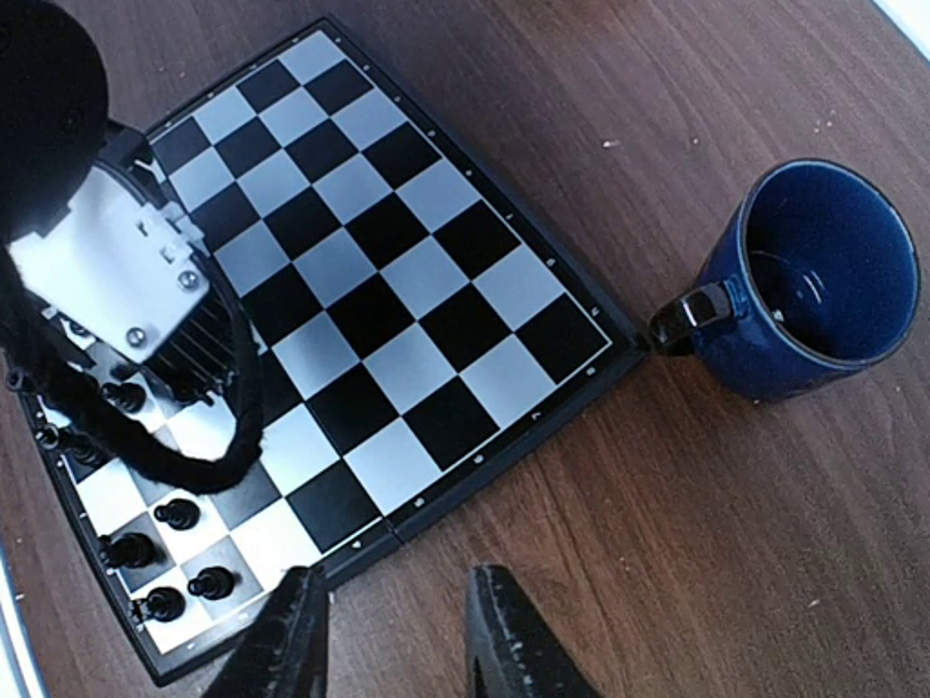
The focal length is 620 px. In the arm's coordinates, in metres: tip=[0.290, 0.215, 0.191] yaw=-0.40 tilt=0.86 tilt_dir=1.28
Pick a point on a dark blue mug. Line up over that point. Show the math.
Dark blue mug: pixel (802, 300)
Going straight down, the gripper lands at: (448, 558)
Offset right in the picture ≈ 0.188 m
Offset up in the picture ≈ 0.105 m
Picture right, in the arm's axes = (cos(yaw), sin(yaw)) = (cos(-0.40), sin(-0.40)) = (0.921, -0.389)
Picture up, in the arm's axes = (-sin(yaw), cos(yaw)) = (0.389, 0.921)
Move = offset right × picture right + offset up × picture up = 0.188 × (0.921, -0.389) + 0.105 × (0.389, 0.921) = (0.214, 0.024) m
New position = tip + move = (0.290, 0.215) + (0.214, 0.024) = (0.504, 0.239) m
Distance to move = √(0.214² + 0.024²) = 0.215 m
Lined up already (within 0.02 m)? 0.215 ≥ 0.02, so no
